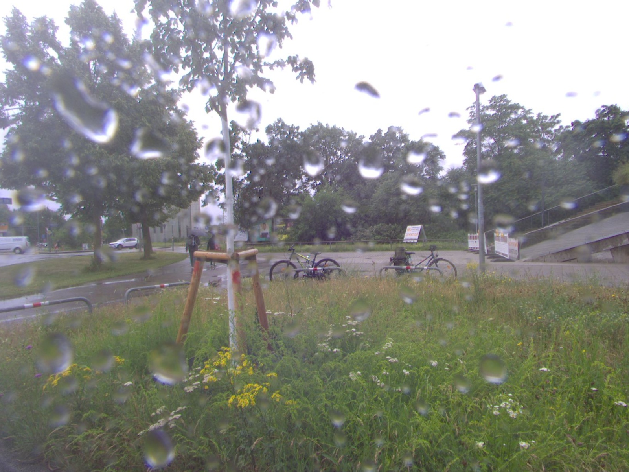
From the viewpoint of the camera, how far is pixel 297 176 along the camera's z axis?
5020 centimetres

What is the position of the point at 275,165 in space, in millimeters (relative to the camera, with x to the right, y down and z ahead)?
(-5309, -9516, 54362)

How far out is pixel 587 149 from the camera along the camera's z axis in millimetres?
33786

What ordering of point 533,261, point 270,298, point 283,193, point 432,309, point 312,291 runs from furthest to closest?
point 283,193
point 533,261
point 312,291
point 270,298
point 432,309

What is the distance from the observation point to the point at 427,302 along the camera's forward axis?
5982mm

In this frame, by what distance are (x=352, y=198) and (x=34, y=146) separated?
37.2 m

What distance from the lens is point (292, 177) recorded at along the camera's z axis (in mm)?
49518

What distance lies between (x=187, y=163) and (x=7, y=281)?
14.9 metres

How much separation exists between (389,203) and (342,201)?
231 inches

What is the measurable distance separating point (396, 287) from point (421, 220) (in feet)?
117

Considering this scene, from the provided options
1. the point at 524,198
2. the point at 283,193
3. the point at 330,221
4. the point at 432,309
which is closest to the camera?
the point at 432,309

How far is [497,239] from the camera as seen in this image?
60.3ft

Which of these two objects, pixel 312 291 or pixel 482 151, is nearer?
pixel 312 291

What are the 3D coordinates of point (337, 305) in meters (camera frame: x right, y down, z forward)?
(0.39, 1.10, 6.30)

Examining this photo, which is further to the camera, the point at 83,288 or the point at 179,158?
the point at 179,158

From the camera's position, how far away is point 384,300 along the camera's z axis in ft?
21.4

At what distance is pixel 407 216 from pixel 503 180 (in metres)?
11.4

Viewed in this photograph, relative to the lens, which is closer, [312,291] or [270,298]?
[270,298]

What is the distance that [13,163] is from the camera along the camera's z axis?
17.9 metres

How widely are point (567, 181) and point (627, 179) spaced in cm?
1995

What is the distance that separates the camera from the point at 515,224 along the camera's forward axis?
38698 millimetres

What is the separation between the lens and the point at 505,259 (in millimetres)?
16905

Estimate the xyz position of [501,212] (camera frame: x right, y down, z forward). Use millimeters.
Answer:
(20274, -2416, 40965)
